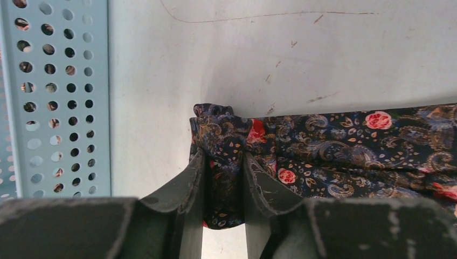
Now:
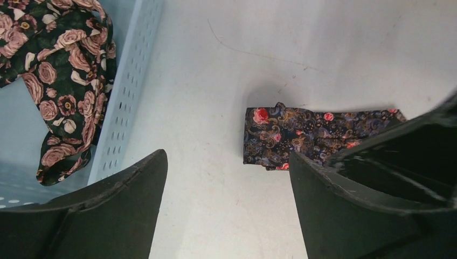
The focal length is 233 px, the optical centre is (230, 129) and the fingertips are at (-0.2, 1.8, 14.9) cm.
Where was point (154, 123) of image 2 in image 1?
[126, 142]
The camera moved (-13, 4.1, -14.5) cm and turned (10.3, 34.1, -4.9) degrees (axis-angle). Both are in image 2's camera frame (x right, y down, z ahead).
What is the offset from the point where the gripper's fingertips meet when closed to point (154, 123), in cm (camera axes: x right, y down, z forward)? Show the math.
In image 1: (126, 142)
Lens distortion: small
Without the rotation = (126, 142) rotated by (-10.3, -34.1, 4.9) degrees = (-161, 187)
Shift in x = -161 - 154 = -315 px
Pixels from centre = -161 - 230 = -391 px
Depth = (focal length × move right - pixels from centre × move ahead) / shift = (233 × (-13) - (-391) × (-14.5)) / (-315) = (-3029 - 5669.5) / (-315) = -8698.5 / (-315) = 27.6 cm
Right of the camera = (x - centre x) × depth / focal length = (154 - 230) × 27.6 / 233 = -9.0 cm
Down from the camera = (y - centre y) × depth / focal length = (123 - 129) × 27.6 / 233 = -0.7 cm
Offset = (right, down, depth) - fingertips = (-9.0, -0.7, 27.6) - (-0.2, 1.8, 14.9) = (-8.8, -2.5, 12.7) cm
Would closing now pinch that exact spot? no
